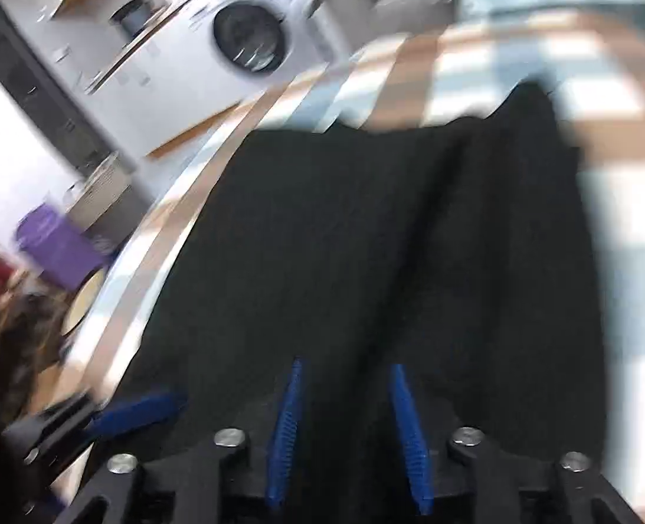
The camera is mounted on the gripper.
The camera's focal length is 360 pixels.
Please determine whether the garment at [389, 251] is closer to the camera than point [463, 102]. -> Yes.
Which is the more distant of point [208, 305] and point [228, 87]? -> Point [228, 87] is more distant.
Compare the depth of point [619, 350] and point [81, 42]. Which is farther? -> Point [81, 42] is the more distant one.
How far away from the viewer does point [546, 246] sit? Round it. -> I'd estimate 0.16 m.
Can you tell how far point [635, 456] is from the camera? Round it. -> Depth: 0.09 m.
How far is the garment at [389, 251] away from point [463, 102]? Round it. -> My estimate is 0.21 m.
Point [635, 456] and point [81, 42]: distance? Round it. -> They're about 4.18 m apart.
